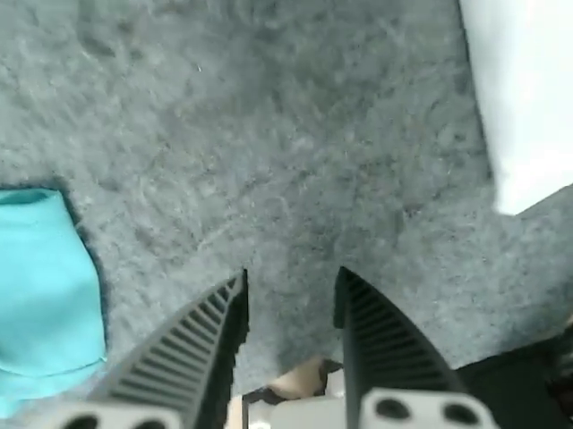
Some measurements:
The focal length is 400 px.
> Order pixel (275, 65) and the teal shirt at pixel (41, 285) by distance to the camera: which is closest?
pixel (275, 65)
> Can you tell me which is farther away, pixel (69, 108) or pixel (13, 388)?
pixel (13, 388)
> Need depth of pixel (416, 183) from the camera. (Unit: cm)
approx. 18.6 cm
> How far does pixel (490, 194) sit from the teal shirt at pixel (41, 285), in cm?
approx. 21.7 cm
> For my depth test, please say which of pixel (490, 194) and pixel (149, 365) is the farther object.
pixel (490, 194)
